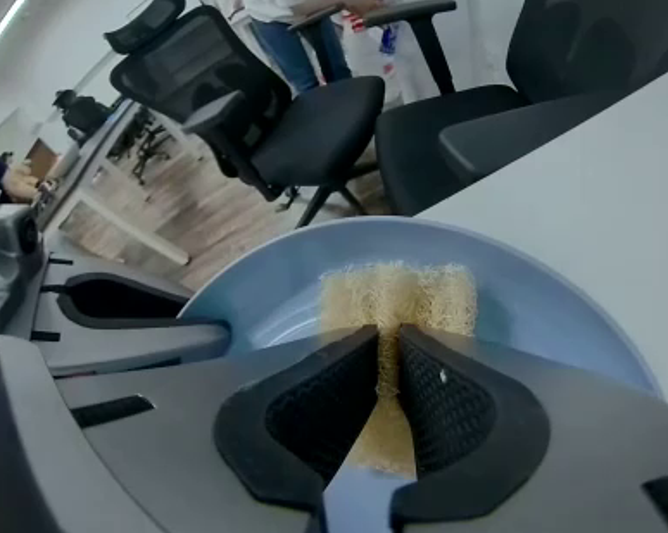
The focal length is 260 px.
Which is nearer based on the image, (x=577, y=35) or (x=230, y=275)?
(x=230, y=275)

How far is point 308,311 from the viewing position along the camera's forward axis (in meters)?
0.15

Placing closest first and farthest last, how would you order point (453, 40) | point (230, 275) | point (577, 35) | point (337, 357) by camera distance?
point (337, 357), point (230, 275), point (577, 35), point (453, 40)

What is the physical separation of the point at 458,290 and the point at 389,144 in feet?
1.97

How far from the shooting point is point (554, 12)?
0.26 metres

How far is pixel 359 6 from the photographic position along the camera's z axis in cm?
65.5

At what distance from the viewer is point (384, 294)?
0.400 ft

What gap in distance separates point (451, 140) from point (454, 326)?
173 mm

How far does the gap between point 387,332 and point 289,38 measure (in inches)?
51.99

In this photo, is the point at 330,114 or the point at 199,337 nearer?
the point at 199,337

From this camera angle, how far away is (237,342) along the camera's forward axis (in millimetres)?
161

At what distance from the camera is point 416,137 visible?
581mm

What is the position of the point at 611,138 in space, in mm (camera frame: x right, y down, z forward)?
(192, -79, 103)

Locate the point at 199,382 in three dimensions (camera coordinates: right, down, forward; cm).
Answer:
(-3.6, 3.2, 6.9)

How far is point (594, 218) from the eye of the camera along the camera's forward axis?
0.329ft

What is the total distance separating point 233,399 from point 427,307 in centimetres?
8.7

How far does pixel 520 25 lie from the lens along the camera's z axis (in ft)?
1.19

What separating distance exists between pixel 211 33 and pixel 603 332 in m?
1.27

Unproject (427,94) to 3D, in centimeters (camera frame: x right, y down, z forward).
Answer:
(38.3, -73.4, 90.6)

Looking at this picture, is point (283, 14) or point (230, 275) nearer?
point (230, 275)

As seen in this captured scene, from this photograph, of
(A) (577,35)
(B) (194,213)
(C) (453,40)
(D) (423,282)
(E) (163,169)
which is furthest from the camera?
(E) (163,169)

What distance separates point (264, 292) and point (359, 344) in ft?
0.24

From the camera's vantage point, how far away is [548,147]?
0.13 meters
